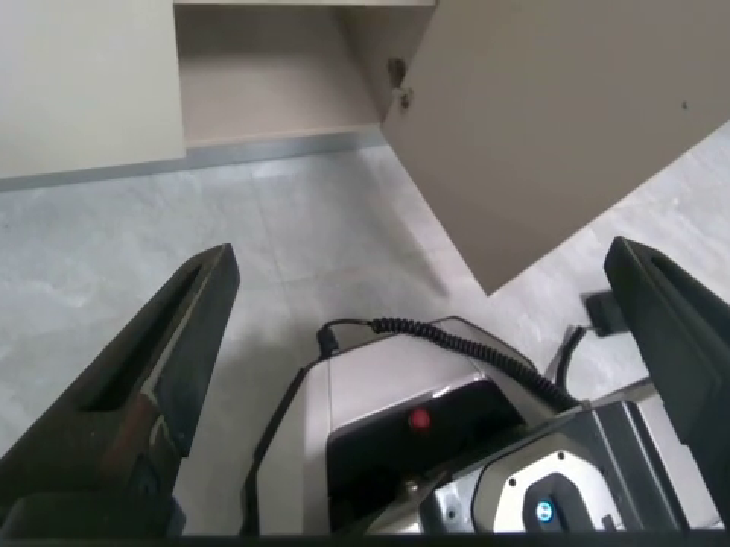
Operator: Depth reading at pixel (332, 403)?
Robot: ~25.1 inches
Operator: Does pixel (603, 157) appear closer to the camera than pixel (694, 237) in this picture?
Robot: yes
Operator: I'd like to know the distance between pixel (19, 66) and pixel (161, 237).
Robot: ~14.5 inches
